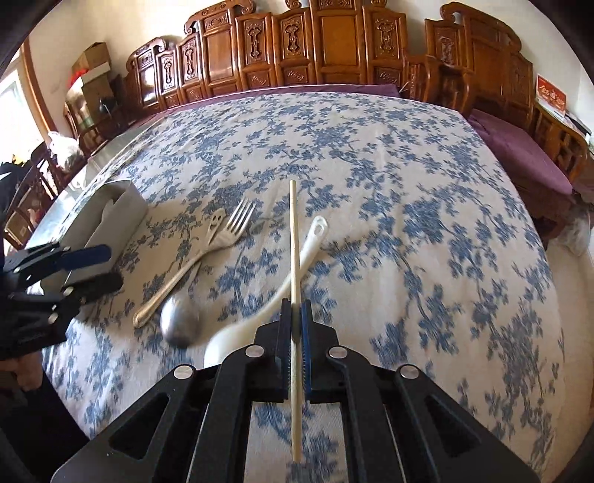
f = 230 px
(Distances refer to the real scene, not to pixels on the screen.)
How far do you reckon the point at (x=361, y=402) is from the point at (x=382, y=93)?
About 1094 millimetres apart.

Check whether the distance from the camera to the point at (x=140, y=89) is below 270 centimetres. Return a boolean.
true

